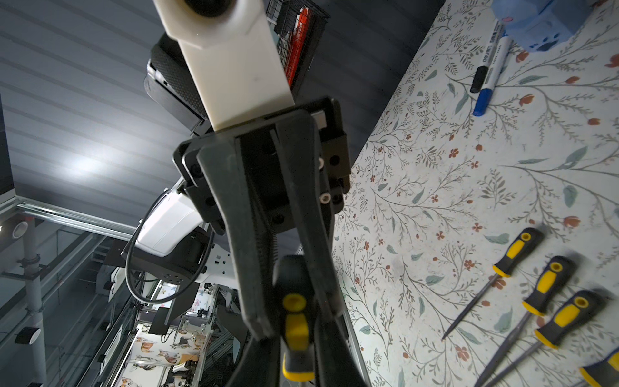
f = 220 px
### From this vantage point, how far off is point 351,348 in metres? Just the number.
0.451

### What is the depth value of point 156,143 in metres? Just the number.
0.624

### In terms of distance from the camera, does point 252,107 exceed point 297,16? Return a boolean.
false

